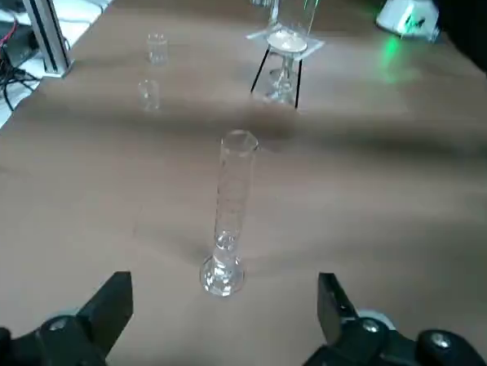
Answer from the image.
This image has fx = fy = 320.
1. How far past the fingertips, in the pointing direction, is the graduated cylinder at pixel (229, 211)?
around 17.1 cm
